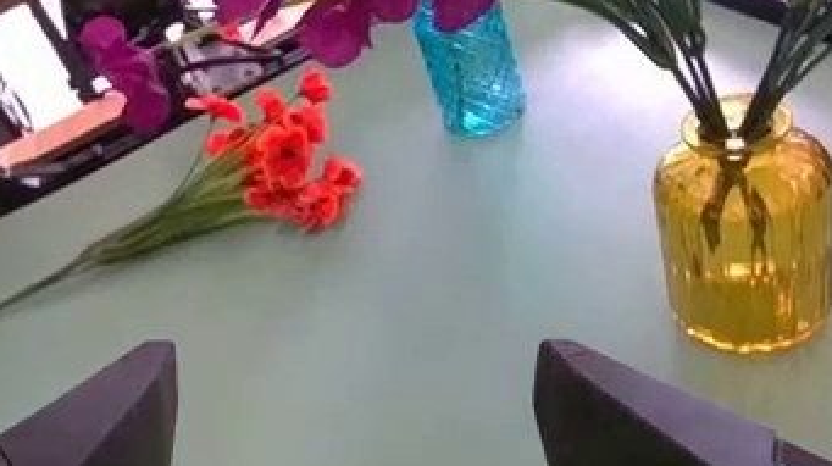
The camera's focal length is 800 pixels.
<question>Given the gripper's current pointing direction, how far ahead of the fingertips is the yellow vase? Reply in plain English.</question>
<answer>The axial distance from the jaws to the yellow vase is 0.17 m.</answer>
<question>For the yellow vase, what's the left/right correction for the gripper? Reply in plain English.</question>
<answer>Taken left-right from the claw, the yellow vase is located 0.14 m to the right.</answer>
